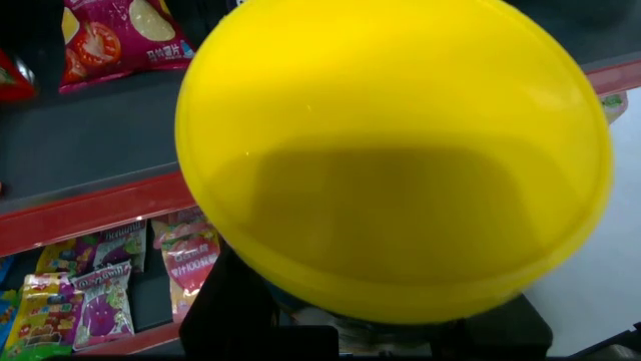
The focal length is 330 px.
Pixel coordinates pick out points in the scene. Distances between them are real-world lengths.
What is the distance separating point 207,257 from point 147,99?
370 mm

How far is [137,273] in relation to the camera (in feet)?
2.187

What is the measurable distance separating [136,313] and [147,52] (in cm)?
49.3

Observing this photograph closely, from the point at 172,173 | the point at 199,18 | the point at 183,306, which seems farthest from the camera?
the point at 183,306

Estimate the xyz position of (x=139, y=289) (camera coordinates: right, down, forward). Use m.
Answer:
(-0.365, 0.211, 0.650)

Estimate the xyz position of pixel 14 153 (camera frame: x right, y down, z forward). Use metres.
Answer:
(-0.307, -0.030, 0.323)

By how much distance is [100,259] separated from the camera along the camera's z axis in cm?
67.7

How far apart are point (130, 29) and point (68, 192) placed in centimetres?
19.6

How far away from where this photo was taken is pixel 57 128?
345mm

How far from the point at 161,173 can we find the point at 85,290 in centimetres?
48.8

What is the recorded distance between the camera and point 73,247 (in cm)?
69.7

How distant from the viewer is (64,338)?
1.919 ft

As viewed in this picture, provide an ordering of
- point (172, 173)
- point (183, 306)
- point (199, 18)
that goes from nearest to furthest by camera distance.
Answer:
point (172, 173)
point (199, 18)
point (183, 306)

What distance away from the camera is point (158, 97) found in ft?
1.218

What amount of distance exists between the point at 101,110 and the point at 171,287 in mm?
399

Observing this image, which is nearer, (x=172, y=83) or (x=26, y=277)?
(x=172, y=83)

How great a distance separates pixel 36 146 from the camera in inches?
12.98

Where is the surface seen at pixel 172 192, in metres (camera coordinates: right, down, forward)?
(-0.139, 0.008, 0.303)

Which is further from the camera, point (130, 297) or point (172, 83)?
point (130, 297)

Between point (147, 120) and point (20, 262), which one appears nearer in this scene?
point (147, 120)

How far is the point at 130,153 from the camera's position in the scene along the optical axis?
31.4 cm

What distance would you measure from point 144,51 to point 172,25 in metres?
0.047

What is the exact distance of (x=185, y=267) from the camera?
641mm
